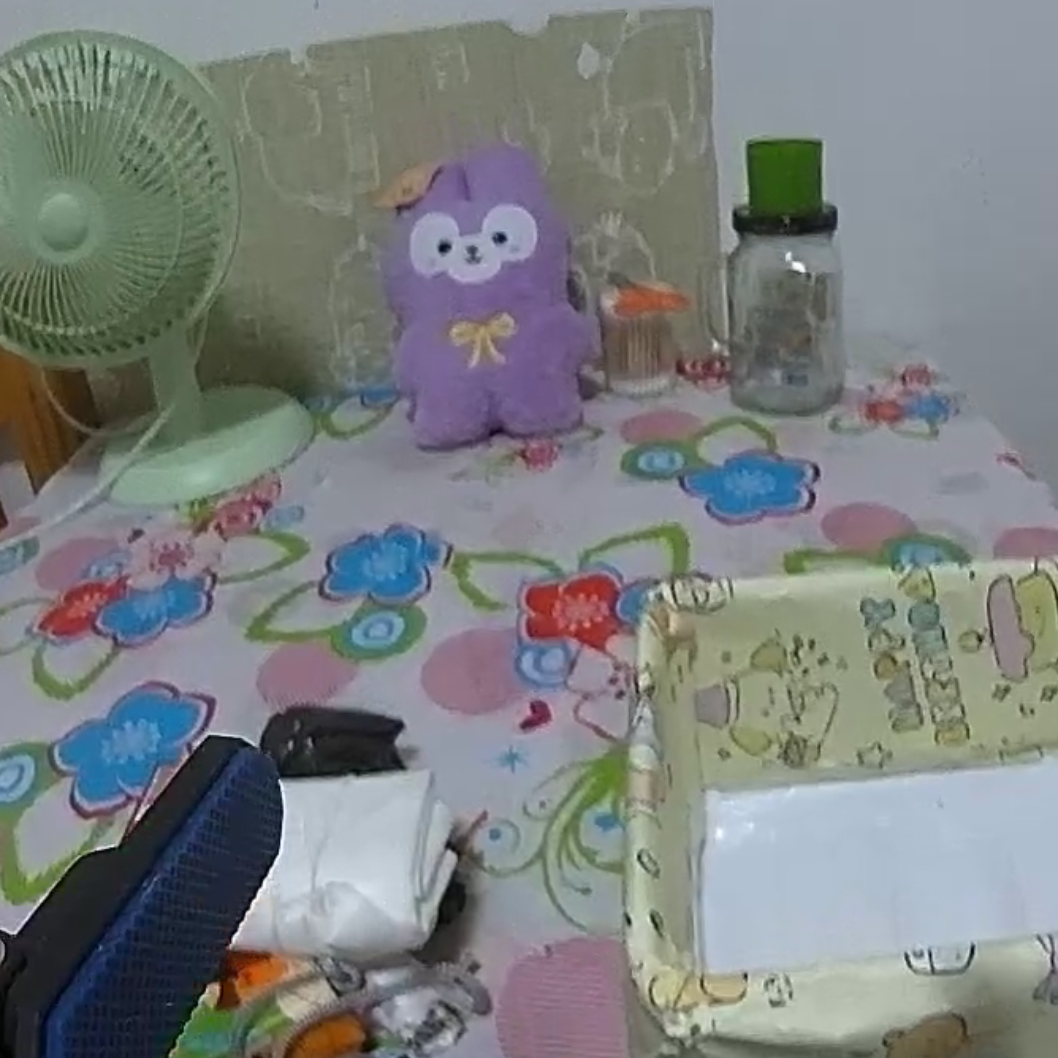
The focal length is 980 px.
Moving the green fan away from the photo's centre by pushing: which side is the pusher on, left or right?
right
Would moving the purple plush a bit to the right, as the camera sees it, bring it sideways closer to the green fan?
no
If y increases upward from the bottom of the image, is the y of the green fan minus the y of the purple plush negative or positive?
positive
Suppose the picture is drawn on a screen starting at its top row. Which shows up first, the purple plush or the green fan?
the green fan
